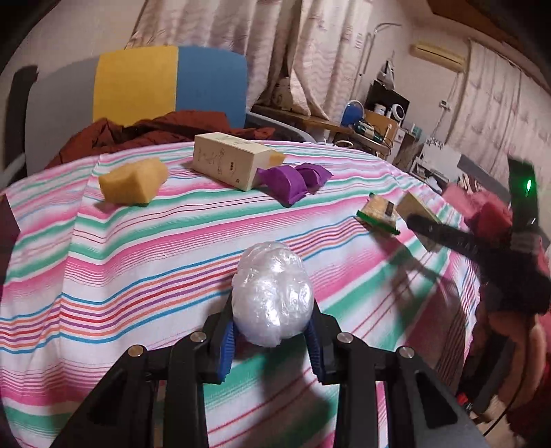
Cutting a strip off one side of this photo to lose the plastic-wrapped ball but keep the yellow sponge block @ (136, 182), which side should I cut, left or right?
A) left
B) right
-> B)
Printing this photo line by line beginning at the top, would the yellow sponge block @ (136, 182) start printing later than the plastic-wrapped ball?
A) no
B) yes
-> A)
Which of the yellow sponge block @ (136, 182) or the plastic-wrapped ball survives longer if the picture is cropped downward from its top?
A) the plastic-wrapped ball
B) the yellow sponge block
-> A)
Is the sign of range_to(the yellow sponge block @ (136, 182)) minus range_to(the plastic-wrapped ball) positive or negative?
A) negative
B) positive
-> B)
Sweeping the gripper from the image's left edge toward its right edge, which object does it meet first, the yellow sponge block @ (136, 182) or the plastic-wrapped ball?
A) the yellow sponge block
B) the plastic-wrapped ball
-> A)
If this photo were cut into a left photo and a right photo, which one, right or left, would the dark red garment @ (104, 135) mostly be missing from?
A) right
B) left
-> A)
